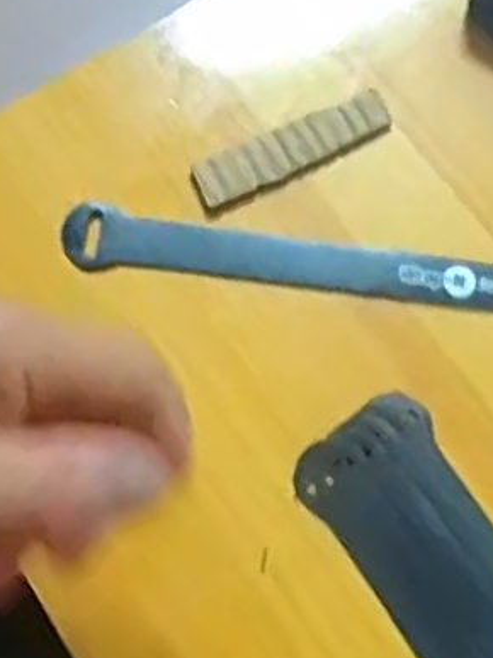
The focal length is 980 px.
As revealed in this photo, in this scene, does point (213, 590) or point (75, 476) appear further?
point (213, 590)

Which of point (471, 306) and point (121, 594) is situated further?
point (471, 306)

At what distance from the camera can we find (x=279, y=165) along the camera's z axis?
39.9cm

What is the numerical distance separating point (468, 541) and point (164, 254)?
15.8 cm

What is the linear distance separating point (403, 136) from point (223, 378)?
13.0cm

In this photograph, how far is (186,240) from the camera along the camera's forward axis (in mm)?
395

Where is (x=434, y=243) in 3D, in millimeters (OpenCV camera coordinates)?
(79, -35, 406)

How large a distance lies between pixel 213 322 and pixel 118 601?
0.348 feet

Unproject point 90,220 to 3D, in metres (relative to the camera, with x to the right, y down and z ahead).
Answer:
(-0.062, -0.044, 0.394)

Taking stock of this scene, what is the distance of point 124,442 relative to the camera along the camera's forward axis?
0.26 metres

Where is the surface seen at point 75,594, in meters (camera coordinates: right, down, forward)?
(-0.057, 0.088, 0.344)

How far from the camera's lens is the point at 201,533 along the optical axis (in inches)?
14.10

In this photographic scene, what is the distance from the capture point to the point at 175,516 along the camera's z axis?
358 millimetres

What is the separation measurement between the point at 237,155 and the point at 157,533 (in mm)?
151

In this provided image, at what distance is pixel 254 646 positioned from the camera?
1.147ft

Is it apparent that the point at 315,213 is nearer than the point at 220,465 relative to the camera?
No

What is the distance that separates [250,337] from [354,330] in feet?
0.13

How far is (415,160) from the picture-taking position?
41.1 centimetres

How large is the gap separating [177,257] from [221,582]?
0.12 meters

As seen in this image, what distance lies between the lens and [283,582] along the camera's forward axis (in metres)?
0.36

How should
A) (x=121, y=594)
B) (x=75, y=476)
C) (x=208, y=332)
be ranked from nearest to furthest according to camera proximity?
(x=75, y=476) < (x=121, y=594) < (x=208, y=332)

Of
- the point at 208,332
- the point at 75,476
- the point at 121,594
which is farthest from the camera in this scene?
the point at 208,332

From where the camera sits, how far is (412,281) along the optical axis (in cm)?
38.8
